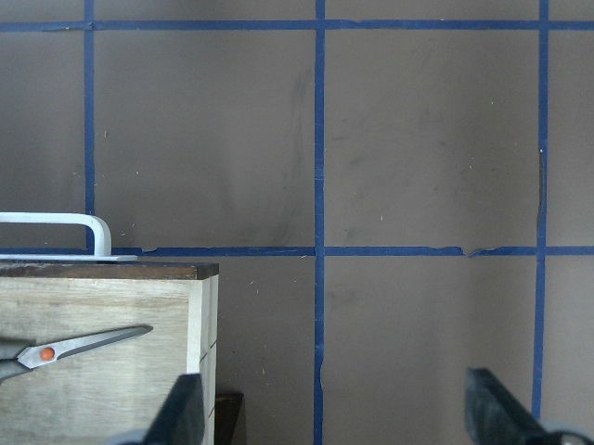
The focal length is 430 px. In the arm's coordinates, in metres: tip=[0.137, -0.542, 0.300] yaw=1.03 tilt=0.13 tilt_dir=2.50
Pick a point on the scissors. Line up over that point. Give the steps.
Scissors: at (21, 357)
Where the gripper would land: (309, 283)
Gap right in the picture ≈ -0.232 m
Gap up in the picture ≈ -0.040 m
Picture right, in the arm's axes = (cos(yaw), sin(yaw)) = (cos(1.03), sin(1.03)) = (0.515, 0.857)
Picture up, in the arm's axes = (-sin(yaw), cos(yaw)) = (-0.857, 0.515)
Move = gap right * picture right + gap up * picture up = -0.232 * (0.515, 0.857) + (-0.040) * (-0.857, 0.515) = (-0.085, -0.219) m
Goal = tip + move = (0.137, -0.542) + (-0.085, -0.219) = (0.052, -0.761) m
Distance to move = sqrt((-0.085)^2 + (-0.219)^2) = 0.235 m
Lined up before moving (within 0.02 m)? 0.235 >= 0.02, so no
